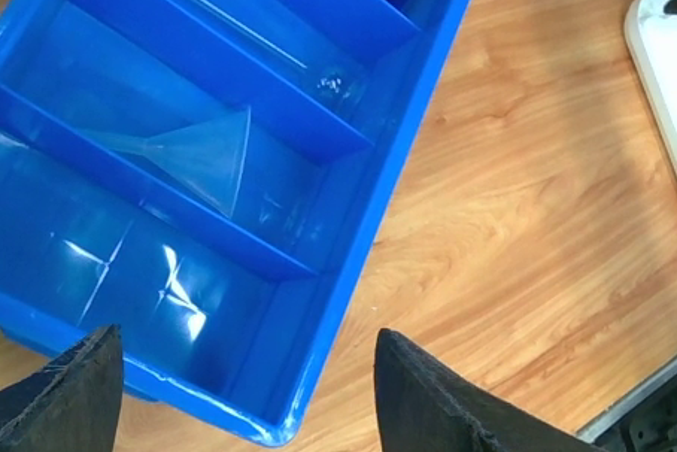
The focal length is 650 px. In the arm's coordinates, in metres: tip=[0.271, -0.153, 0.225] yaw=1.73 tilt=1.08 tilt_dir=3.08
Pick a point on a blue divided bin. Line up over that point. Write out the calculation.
Blue divided bin: pixel (313, 48)
Going straight down, the gripper lands at: (90, 347)
Gap right in the image: about 0.129 m
Gap up in the image: about 0.193 m
Image right, in the arm's axes = (cos(yaw), sin(yaw)) = (cos(1.73), sin(1.73)) = (-0.159, 0.987)
Image up, in the arm's axes = (-sin(yaw), cos(yaw)) = (-0.987, -0.159)
Move = gap right * image right + gap up * image up = 0.129 * (-0.159, 0.987) + 0.193 * (-0.987, -0.159) = (-0.211, 0.097) m
New position = tip + move = (0.271, -0.153) + (-0.211, 0.097) = (0.060, -0.056) m
Distance to move = sqrt((-0.211)^2 + 0.097^2) = 0.232 m
Already lined up (within 0.02 m)? 0.232 >= 0.02, so no
